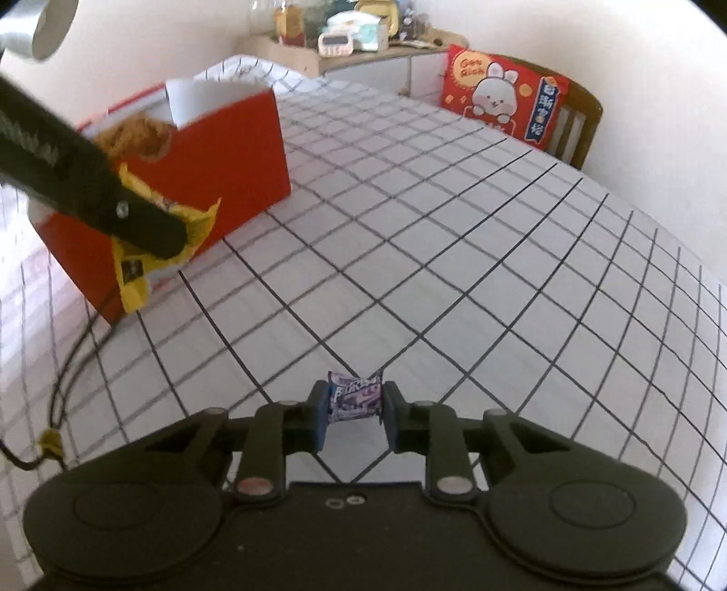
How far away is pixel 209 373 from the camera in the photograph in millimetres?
193

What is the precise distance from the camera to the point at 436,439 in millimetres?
74

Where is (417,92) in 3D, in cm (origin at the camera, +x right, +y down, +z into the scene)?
(16.3, -59.3, 77.7)

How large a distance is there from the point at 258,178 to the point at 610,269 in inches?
12.06

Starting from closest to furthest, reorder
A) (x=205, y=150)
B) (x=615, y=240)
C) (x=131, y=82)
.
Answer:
(x=205, y=150) < (x=615, y=240) < (x=131, y=82)

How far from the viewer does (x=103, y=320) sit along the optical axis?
0.717 ft

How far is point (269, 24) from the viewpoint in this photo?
576 mm

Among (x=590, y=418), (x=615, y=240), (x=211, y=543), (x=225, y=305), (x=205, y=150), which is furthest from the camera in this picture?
(x=615, y=240)

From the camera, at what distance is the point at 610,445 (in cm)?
15.1

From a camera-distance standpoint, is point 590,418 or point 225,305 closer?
point 590,418

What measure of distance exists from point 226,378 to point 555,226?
297 mm

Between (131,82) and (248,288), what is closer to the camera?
(248,288)

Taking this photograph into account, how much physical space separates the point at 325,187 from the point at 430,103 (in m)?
0.762

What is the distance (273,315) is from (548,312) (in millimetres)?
189

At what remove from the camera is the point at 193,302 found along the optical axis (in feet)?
0.745

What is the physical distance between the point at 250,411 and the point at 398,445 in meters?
0.115

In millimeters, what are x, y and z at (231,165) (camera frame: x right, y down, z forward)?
(-91, -103, 216)

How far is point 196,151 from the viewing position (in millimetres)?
187

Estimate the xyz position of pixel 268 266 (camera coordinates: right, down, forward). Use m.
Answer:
(-0.066, -0.032, 0.245)

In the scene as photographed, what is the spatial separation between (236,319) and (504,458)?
0.190 metres

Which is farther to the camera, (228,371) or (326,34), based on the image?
(326,34)

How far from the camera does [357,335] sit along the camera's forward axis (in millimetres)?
206

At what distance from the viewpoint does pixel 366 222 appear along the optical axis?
271 millimetres
